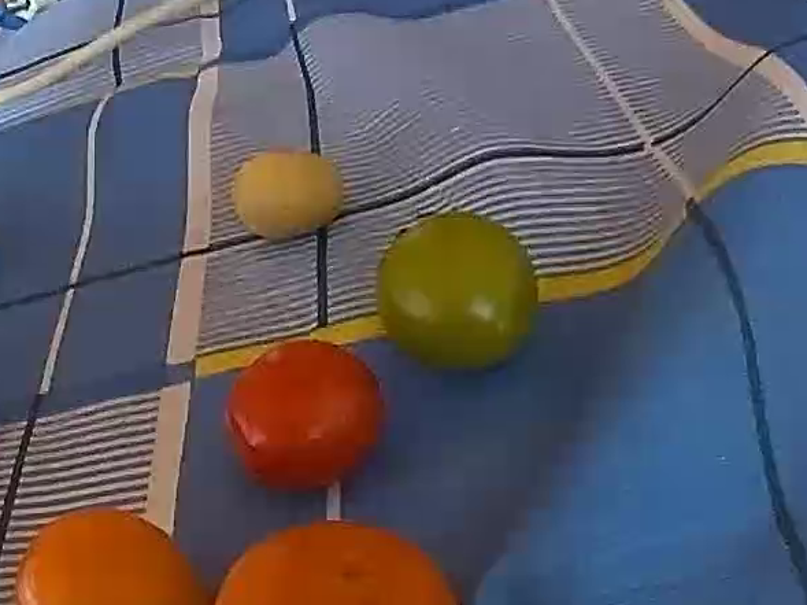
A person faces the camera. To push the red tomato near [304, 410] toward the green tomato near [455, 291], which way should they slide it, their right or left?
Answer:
left
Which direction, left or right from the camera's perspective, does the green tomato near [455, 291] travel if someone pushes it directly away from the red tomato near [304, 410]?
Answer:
right
